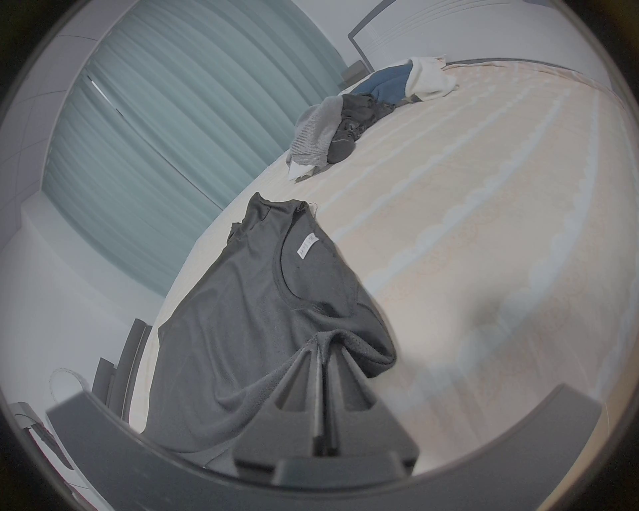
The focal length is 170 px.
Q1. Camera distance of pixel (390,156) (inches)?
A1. 9.0 inches.

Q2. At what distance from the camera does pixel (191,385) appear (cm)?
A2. 17.5 centimetres.

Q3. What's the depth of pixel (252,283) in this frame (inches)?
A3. 9.0 inches.

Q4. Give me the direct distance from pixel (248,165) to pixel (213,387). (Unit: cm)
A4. 159.1 centimetres.

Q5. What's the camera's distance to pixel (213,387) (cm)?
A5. 15.1 centimetres.

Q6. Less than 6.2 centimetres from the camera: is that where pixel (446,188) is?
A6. No.

